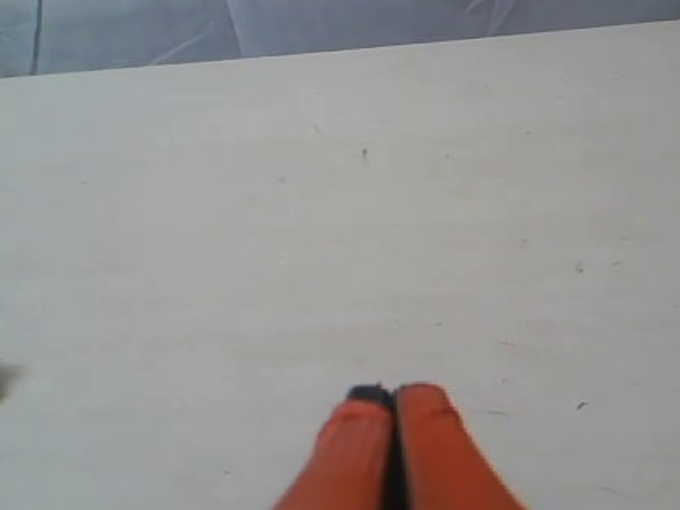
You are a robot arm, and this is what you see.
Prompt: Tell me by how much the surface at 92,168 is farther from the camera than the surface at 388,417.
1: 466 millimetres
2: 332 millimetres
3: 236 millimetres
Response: 1: 466 millimetres

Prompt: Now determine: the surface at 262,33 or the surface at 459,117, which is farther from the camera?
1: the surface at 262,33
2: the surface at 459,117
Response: 1: the surface at 262,33

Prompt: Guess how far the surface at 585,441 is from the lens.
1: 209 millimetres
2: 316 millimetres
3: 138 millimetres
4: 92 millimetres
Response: 2: 316 millimetres

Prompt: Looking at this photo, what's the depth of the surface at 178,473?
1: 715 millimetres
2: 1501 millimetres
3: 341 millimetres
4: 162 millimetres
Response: 3: 341 millimetres

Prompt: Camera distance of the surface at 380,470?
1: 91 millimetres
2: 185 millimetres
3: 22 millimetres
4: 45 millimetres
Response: 1: 91 millimetres

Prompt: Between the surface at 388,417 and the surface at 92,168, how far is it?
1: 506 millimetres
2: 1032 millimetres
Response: 1: 506 millimetres

